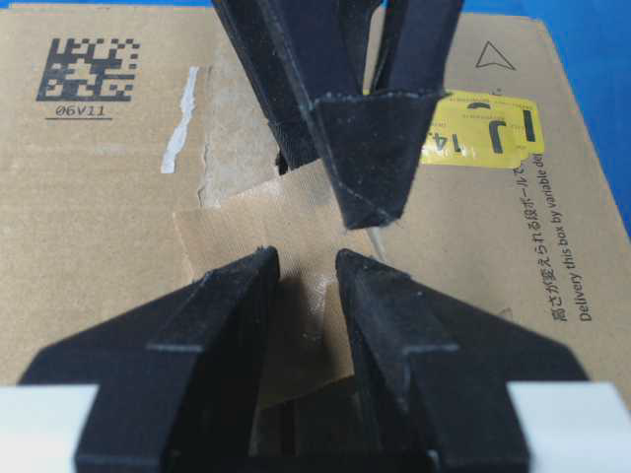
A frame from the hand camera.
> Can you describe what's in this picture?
Dark gripper fingers are close to a brown cardboard box with a printed code, a yellow label and Japanese and English text, against a blue background.
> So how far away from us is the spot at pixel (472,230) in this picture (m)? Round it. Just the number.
0.19
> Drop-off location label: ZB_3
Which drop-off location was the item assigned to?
The drop-off location is ZB_3.
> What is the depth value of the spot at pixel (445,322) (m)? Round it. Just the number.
0.10
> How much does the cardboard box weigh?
Can't tell from the photo.
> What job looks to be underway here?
A gripper seems to be handling a patch of brown tape or a flap on a cardboard box.
